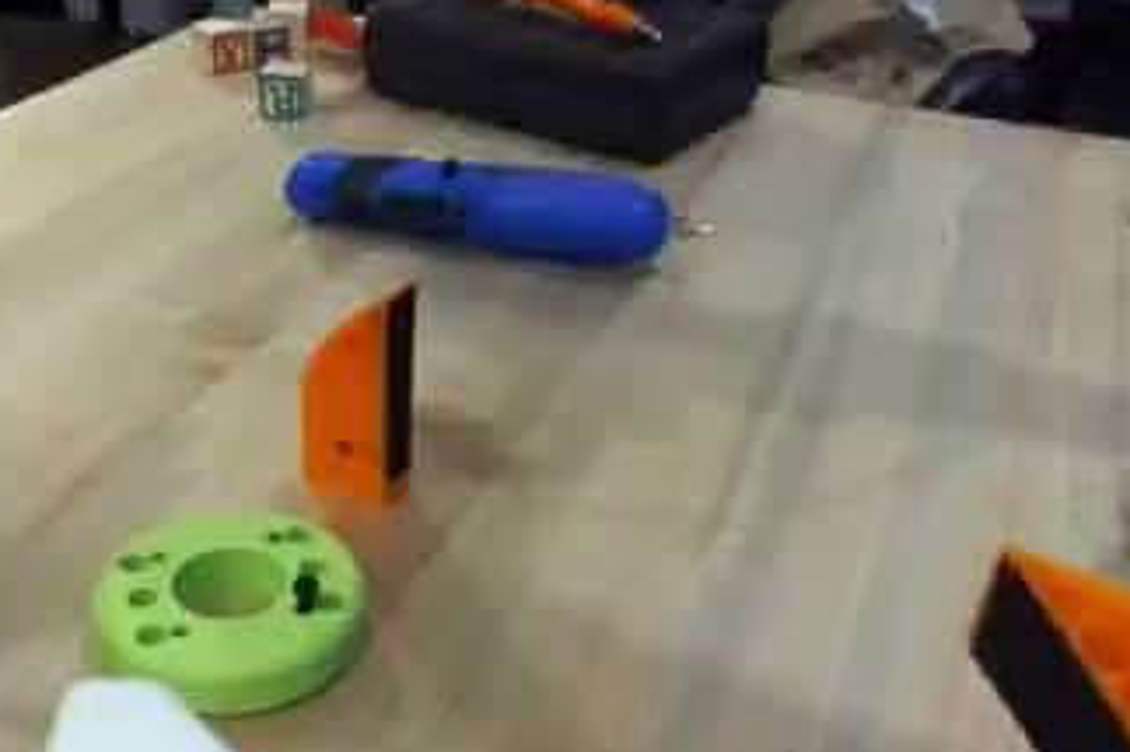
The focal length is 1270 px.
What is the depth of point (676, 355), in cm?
59.1
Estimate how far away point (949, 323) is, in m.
0.621
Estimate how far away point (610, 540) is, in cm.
47.4
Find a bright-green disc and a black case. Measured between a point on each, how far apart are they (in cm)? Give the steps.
Bright-green disc: at (225, 603), depth ≈ 43.6 cm
Black case: at (474, 57), depth ≈ 83.4 cm
Difference across the image ≈ 34.9 cm
Depth difference = 83.4 - 43.6 = 39.8 cm
Straight-line distance = sqrt(difference across the image^2 + depth difference^2) = sqrt(34.9^2 + 39.8^2) = 52.9 cm
